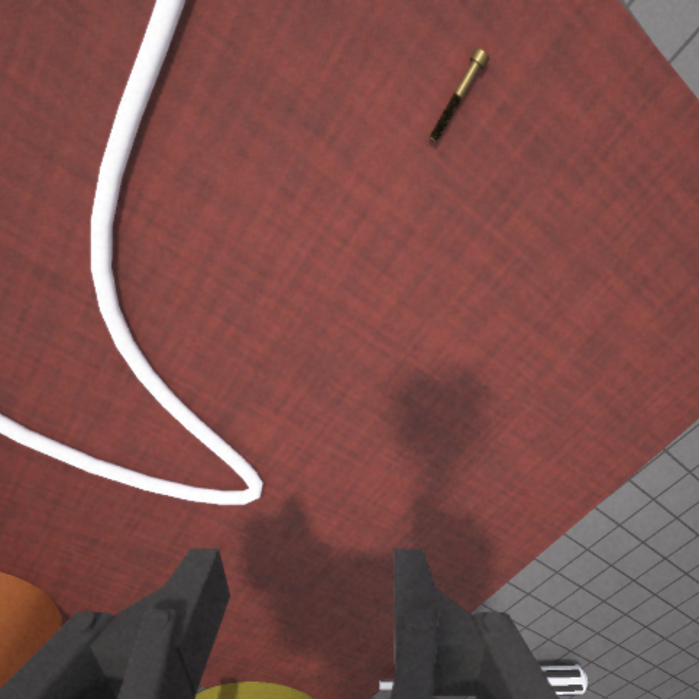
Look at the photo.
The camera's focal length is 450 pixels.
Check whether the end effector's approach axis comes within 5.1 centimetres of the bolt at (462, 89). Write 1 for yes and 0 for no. 0
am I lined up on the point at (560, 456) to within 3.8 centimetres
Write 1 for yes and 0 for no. 0
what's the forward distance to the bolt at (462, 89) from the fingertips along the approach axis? The bolt at (462, 89): 6.8 centimetres.
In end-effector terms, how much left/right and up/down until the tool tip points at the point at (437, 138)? You'd go 3.4 centimetres right and 9.7 centimetres up.
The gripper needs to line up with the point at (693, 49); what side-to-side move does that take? 10.6 centimetres right or so.
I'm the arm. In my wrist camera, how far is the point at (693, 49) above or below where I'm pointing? You need 11.9 centimetres up.
